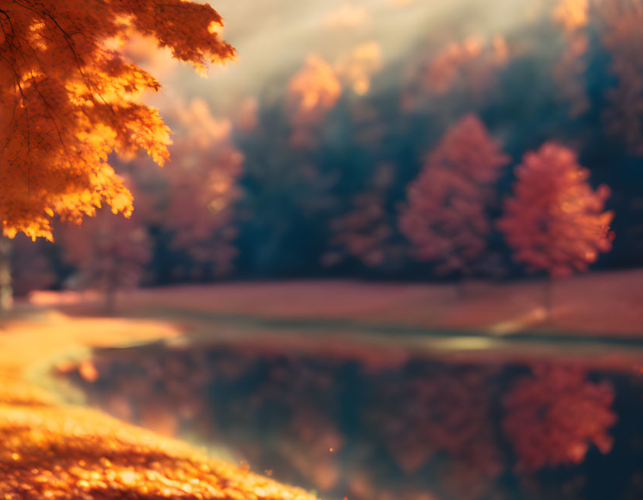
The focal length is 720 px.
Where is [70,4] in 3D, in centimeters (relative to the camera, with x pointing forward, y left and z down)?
(678, 242, -237)

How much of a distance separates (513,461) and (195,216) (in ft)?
123

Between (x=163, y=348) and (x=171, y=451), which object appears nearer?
(x=171, y=451)

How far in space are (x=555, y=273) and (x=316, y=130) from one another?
24405 millimetres

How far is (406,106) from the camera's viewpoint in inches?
1919

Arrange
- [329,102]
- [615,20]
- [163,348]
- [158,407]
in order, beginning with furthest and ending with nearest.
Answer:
[329,102] > [615,20] > [163,348] > [158,407]

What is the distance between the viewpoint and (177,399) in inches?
724

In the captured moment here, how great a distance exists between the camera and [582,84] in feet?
141

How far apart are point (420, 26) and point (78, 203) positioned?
54.5 meters

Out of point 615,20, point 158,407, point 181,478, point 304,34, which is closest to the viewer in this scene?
point 181,478

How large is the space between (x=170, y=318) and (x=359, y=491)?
96.6 ft

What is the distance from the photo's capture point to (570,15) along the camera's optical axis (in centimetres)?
4499

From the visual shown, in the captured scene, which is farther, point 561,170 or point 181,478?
point 561,170

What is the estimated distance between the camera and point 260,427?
609 inches

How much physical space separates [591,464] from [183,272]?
39.6 metres

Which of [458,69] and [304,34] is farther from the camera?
[304,34]

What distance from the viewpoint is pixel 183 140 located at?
158 feet

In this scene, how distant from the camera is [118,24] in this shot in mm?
7120

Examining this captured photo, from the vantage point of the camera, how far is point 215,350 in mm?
27991

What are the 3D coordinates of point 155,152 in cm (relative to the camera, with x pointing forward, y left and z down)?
(726, 170, -100)

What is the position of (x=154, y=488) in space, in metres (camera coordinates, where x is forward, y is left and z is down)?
(8.26, 1.94, 2.75)

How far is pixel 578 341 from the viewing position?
28797 mm

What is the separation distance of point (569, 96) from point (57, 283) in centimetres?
3459
